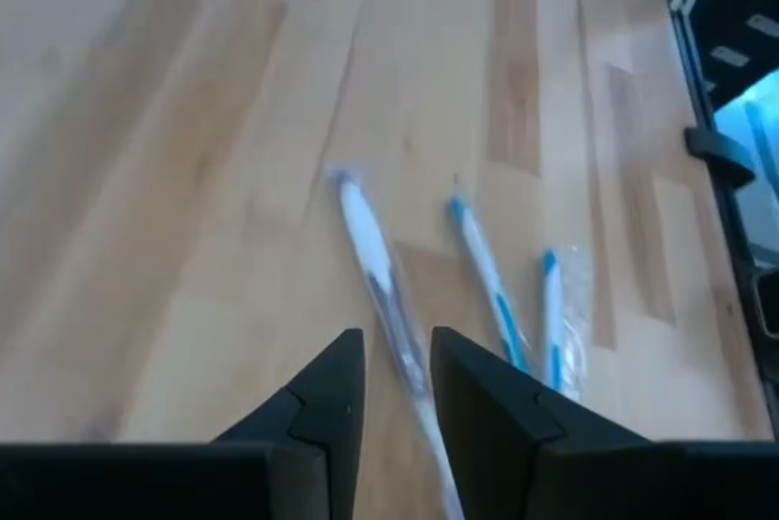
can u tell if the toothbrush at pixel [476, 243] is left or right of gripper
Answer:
right
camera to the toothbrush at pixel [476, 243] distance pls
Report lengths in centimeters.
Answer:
24.1 centimeters
